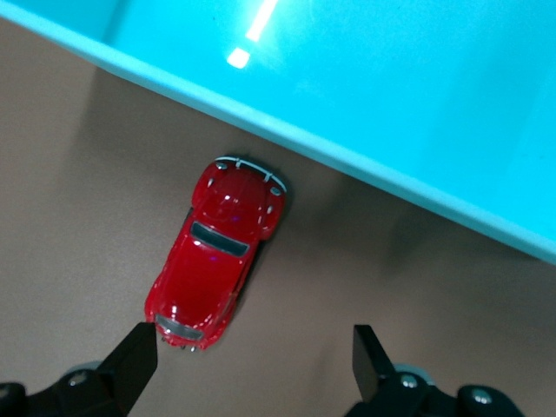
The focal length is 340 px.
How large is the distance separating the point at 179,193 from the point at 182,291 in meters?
0.057

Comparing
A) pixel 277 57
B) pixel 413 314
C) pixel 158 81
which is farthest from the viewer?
pixel 413 314

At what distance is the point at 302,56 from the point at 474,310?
0.618ft

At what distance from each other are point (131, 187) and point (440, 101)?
186 mm

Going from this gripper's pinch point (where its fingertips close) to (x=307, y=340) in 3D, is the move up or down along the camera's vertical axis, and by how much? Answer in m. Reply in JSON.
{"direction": "down", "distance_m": 0.021}

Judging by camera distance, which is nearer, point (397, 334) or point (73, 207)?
point (73, 207)

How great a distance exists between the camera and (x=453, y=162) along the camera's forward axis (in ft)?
0.659

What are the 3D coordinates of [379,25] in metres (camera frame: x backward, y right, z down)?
(-0.191, 0.057, -0.106)

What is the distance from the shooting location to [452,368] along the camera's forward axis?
0.214 meters

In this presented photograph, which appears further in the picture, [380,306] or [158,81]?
[380,306]

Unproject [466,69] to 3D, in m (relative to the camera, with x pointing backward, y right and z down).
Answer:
(-0.197, 0.110, -0.083)

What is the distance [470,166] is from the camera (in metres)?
0.202

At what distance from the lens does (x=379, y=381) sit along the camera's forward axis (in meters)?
0.112

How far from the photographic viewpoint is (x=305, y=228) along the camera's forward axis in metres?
0.200

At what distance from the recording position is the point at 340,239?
0.202 meters

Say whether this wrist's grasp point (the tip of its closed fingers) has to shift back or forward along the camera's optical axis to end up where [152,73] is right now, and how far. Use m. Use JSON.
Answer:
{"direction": "back", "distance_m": 0.070}

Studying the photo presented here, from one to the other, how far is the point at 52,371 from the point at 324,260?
0.570ft

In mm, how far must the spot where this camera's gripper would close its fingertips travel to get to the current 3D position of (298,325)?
48

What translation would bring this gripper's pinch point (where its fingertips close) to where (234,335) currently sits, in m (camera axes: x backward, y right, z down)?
(-0.039, -0.016, 0.016)

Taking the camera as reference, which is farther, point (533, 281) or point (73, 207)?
point (533, 281)

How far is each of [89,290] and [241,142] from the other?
124mm

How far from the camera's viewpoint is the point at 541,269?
0.695 feet

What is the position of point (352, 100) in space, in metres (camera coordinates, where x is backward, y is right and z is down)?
(-0.194, 0.042, -0.063)

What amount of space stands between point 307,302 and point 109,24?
7.50 inches

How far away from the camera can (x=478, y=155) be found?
20.2 cm

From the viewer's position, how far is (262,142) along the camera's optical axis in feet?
0.635

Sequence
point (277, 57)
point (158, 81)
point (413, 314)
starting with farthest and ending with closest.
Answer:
point (413, 314)
point (277, 57)
point (158, 81)
